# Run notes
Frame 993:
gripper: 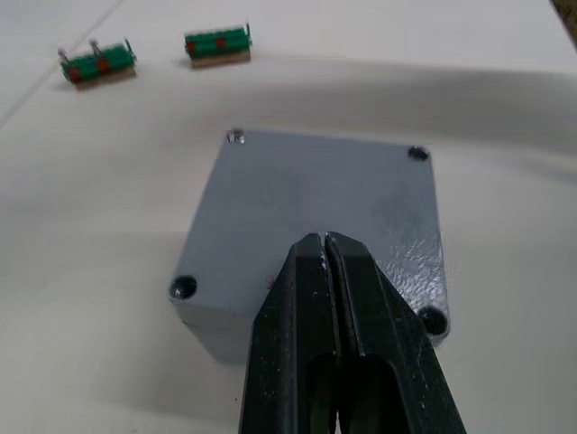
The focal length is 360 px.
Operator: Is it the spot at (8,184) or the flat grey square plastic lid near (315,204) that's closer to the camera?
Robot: It's the flat grey square plastic lid near (315,204).
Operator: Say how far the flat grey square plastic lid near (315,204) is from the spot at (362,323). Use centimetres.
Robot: roughly 5.6 centimetres
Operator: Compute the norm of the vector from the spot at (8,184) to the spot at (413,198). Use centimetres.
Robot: Straight line: 21.8 centimetres.
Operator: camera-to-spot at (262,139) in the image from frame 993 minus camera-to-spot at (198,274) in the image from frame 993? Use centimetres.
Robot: About 2.9 centimetres further away.
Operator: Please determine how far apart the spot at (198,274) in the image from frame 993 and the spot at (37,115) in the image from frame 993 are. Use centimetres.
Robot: The distance is about 21.5 centimetres.
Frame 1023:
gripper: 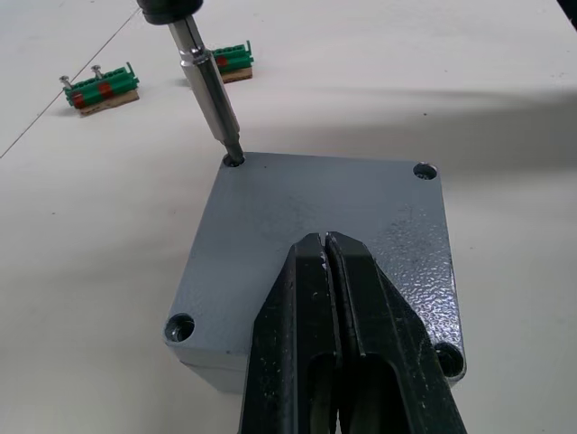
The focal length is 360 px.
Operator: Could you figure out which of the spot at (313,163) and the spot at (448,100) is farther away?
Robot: The spot at (448,100) is deeper.
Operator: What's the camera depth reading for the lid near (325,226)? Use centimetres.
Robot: I'd say 10.8 centimetres.
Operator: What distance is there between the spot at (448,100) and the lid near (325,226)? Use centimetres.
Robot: Somewhere around 18.2 centimetres.
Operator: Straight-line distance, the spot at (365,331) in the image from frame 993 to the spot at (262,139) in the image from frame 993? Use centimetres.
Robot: Roughly 8.8 centimetres.
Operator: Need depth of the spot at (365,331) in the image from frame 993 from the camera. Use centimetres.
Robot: Close to 6.1 centimetres.
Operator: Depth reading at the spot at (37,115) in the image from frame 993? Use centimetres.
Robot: Somewhere near 23.7 centimetres.
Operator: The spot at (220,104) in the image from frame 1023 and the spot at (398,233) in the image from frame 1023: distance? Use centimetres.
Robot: Roughly 6.8 centimetres in a straight line.
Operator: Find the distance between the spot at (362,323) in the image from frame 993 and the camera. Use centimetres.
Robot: Roughly 6.3 centimetres from the viewpoint.
